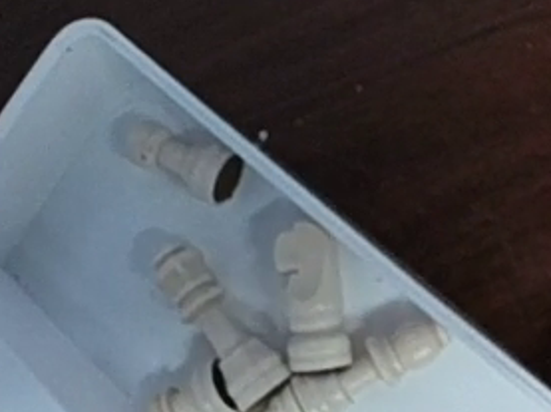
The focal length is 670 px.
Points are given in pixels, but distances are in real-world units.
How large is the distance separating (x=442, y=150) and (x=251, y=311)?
69 millimetres

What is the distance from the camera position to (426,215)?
18.1cm

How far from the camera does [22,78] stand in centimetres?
22.0

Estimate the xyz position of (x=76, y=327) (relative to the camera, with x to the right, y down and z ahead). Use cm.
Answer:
(-6.2, 3.5, 19.9)

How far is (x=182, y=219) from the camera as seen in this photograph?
194 mm

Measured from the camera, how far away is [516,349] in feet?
0.560

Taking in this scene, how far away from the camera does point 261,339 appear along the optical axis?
0.599 ft

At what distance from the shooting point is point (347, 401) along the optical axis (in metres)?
0.169

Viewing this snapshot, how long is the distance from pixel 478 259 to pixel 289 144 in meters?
0.063

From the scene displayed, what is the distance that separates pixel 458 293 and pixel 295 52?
84mm

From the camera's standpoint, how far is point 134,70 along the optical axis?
0.196 meters

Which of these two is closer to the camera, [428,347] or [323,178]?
[428,347]

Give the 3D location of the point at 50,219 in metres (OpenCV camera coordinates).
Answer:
(-0.071, 0.003, 0.205)

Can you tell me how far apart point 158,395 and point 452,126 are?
0.368 ft

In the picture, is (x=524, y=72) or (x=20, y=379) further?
(x=20, y=379)

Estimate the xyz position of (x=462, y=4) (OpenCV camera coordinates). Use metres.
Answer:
(0.052, -0.060, 0.186)

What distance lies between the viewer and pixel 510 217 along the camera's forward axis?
0.175 metres

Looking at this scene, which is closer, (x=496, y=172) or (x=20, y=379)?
(x=496, y=172)

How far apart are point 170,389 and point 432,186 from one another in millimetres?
93

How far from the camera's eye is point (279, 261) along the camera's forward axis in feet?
0.568

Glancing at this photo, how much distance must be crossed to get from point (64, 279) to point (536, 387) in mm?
141
